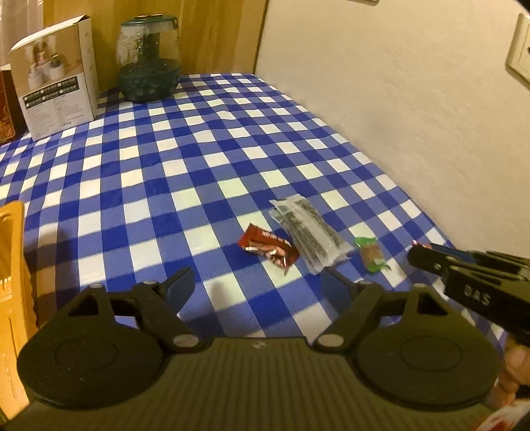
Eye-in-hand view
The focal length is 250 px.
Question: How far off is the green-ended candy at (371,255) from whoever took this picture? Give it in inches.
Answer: Depth: 8.8 in.

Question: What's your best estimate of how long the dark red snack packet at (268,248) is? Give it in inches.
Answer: It comes to about 2.1 in.

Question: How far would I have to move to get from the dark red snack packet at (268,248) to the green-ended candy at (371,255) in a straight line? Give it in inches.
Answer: Looks like 4.1 in.

